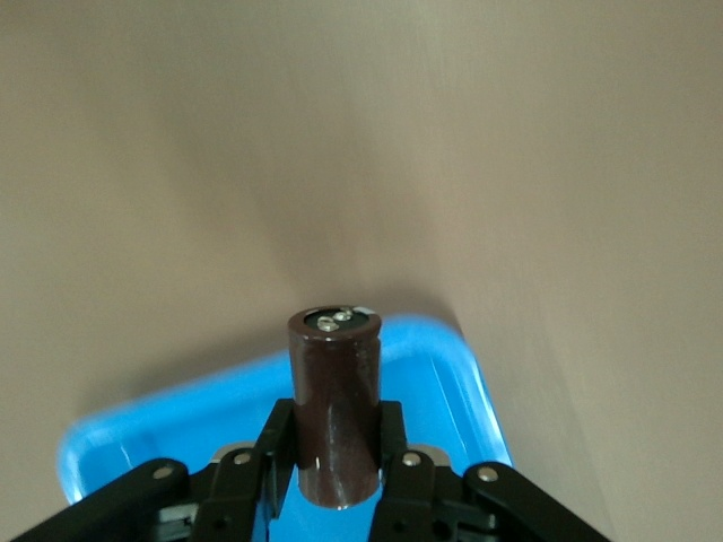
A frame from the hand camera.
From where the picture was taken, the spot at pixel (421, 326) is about 219 mm away.
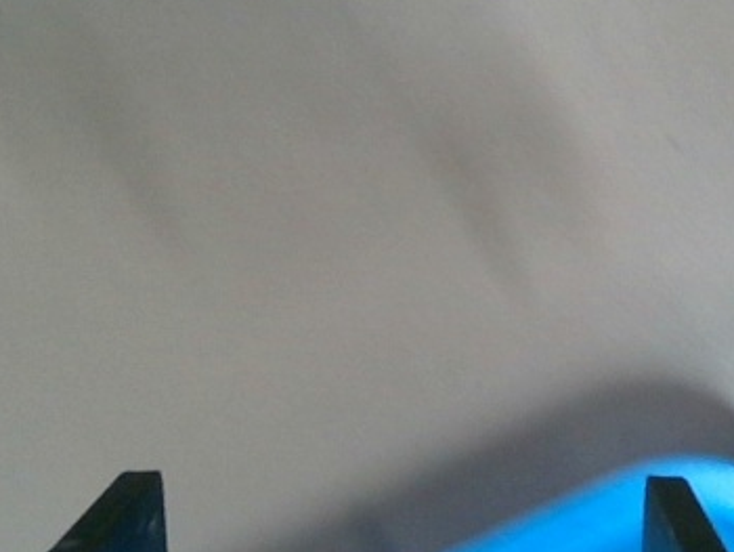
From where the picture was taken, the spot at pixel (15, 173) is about 261 mm away.
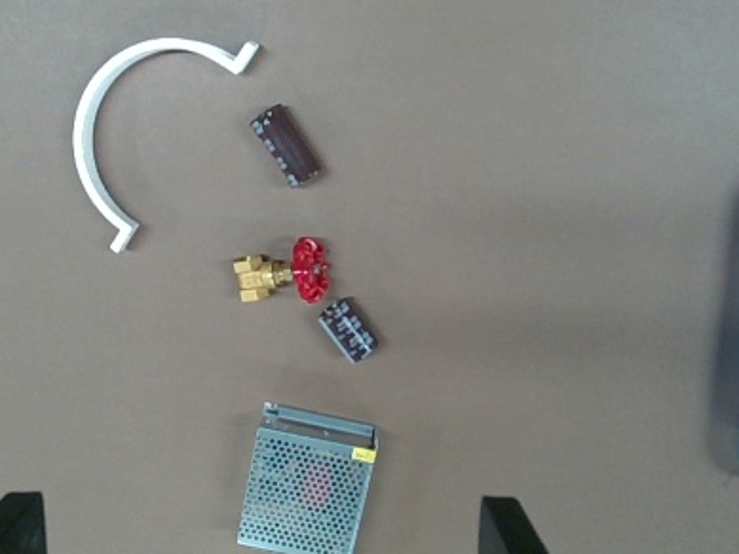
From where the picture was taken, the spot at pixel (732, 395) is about 643 mm away.
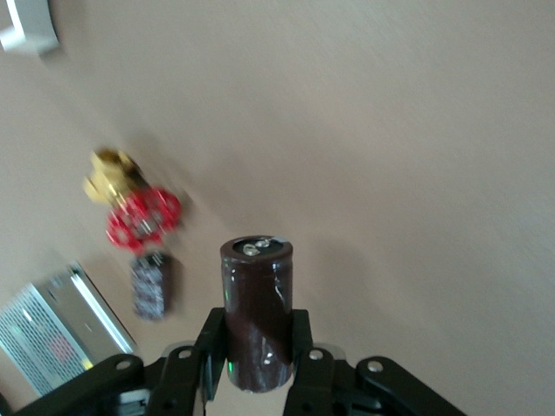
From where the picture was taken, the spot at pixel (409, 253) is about 203 mm away.
